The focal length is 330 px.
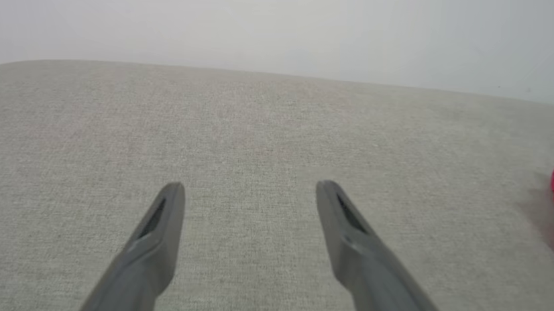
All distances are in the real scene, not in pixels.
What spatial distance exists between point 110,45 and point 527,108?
2.038 feet

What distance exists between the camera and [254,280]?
0.186 meters

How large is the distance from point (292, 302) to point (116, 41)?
53.1 centimetres

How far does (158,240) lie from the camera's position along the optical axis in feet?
0.263

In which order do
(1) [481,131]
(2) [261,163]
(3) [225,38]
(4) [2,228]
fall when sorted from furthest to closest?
(3) [225,38] → (1) [481,131] → (2) [261,163] → (4) [2,228]

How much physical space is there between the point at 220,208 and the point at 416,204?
138mm

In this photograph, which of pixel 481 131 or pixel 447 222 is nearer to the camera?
pixel 447 222

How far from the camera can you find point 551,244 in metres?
0.235

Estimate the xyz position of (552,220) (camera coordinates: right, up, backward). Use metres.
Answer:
(0.199, -0.047, -0.253)

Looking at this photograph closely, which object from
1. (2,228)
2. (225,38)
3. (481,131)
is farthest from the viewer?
(225,38)

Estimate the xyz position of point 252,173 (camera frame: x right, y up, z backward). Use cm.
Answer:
(-1.9, -1.3, -24.7)

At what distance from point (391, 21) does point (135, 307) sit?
0.608 m

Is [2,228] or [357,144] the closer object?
[2,228]

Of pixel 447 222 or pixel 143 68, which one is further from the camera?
pixel 143 68

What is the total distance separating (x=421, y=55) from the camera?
2.022ft

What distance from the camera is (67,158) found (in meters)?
0.240

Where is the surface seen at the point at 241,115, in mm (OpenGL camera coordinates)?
(-34, 38, -312)

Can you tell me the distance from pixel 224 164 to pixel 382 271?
0.625ft

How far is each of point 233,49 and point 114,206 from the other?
422 mm

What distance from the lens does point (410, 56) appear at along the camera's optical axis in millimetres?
615

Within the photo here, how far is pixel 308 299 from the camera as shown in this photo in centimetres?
18.2

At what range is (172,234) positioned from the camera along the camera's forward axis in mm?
87

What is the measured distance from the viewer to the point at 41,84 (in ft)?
1.086
